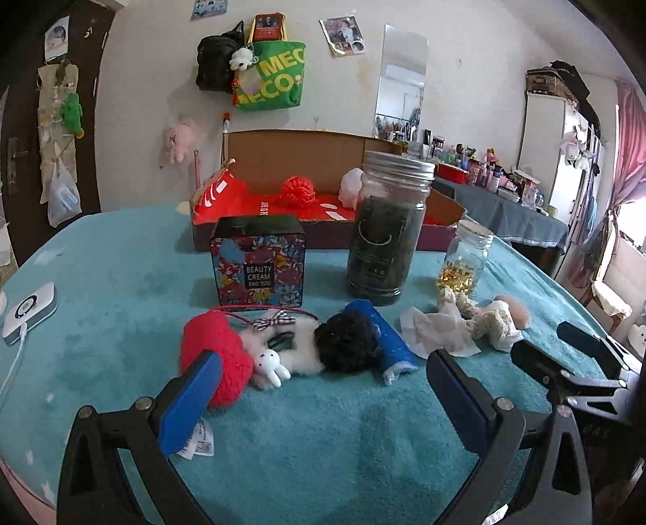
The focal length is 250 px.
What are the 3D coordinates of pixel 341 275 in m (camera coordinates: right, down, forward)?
(0.018, -0.005, 0.252)

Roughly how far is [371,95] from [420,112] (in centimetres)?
33.6

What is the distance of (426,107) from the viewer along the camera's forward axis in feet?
3.78

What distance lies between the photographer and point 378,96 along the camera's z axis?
1.10 meters

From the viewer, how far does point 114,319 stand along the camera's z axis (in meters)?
0.16

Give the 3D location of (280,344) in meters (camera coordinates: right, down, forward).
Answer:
(-0.027, 0.041, 0.153)

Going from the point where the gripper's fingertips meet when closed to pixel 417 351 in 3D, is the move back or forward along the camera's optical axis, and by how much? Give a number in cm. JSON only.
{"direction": "forward", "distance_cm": 3.5}

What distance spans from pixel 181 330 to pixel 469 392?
7.32 inches

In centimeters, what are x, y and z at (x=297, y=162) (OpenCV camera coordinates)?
(-5.3, -24.0, 46.1)

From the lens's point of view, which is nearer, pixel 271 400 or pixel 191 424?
pixel 191 424

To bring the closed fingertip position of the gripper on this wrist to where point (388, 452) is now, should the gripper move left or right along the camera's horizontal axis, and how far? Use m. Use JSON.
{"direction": "right", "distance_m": 0.035}

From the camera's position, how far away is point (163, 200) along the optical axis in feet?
3.97

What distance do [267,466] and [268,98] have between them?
124.9 cm

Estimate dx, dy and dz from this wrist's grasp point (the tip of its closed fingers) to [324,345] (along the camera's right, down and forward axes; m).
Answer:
(0.001, 0.004, 0.014)

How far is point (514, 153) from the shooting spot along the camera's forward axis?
135.6 cm

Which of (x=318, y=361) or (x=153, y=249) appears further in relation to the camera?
(x=153, y=249)

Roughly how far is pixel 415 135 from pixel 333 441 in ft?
5.26

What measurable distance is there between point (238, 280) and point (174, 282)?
0.09 m

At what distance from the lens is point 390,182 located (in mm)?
162

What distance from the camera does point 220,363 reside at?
0.353ft

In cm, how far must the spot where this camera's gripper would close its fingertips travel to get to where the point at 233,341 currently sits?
5.2

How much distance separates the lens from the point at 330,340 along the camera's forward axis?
145 millimetres

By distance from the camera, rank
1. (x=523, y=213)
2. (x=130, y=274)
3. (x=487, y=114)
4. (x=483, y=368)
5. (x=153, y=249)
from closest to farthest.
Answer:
(x=483, y=368) < (x=130, y=274) < (x=153, y=249) < (x=523, y=213) < (x=487, y=114)

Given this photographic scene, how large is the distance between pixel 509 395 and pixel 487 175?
1.52 m

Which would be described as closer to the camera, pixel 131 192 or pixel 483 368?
pixel 483 368

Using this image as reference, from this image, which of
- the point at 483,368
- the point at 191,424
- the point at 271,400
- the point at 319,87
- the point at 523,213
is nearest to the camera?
the point at 191,424

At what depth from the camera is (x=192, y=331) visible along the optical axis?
0.13m
